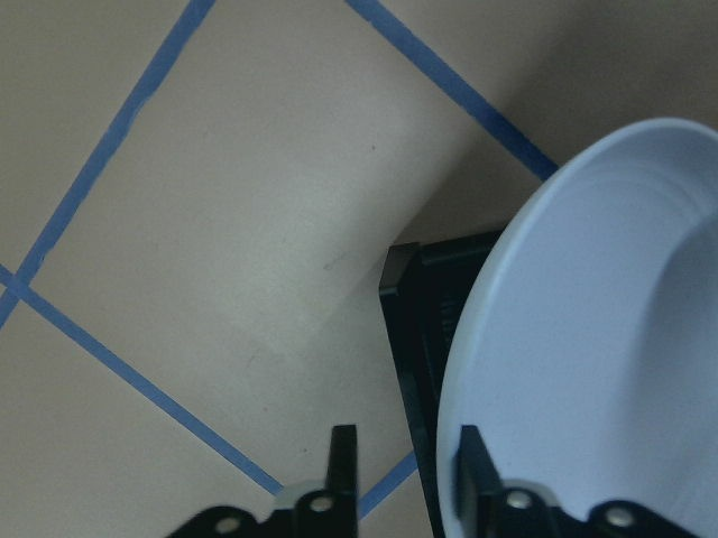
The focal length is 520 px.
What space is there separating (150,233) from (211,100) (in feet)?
0.256

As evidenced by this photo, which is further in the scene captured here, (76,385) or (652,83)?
(76,385)

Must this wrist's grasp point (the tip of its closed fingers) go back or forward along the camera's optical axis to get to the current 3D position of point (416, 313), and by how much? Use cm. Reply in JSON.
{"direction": "forward", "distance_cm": 5.3}

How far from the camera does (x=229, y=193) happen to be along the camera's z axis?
26.7 cm

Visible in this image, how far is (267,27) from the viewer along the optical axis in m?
0.244

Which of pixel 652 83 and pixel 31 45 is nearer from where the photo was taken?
pixel 652 83

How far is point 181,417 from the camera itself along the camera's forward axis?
0.306 meters

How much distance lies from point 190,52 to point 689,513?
0.314 m

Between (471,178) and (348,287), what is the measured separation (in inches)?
3.29

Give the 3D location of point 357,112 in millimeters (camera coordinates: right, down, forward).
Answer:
(-2, -76, 250)

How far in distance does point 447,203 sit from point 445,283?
0.039 meters

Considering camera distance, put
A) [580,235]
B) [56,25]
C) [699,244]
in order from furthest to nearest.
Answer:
1. [56,25]
2. [699,244]
3. [580,235]

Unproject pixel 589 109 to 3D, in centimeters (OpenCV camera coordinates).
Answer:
(10.5, -7.5, 23.9)

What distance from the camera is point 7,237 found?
11.27 inches

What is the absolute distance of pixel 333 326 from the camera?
28.1 cm

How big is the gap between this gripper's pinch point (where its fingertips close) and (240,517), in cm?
6.5

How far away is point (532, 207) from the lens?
16.7 centimetres

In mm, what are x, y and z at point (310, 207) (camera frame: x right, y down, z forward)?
(-26, -32, 265)

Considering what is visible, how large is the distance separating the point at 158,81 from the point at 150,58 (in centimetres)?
1.1

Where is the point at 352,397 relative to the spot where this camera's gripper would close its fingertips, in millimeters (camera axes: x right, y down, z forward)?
(-18, 13, 131)

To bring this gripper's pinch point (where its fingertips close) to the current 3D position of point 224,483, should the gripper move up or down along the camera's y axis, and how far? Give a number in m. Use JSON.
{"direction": "down", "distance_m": 0.072}

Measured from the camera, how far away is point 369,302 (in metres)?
0.275

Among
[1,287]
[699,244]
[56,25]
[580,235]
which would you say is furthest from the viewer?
[1,287]

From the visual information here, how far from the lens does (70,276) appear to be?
28.9 centimetres

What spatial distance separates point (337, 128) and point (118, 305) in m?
0.157

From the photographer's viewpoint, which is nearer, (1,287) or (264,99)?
(264,99)

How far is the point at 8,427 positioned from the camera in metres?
0.321
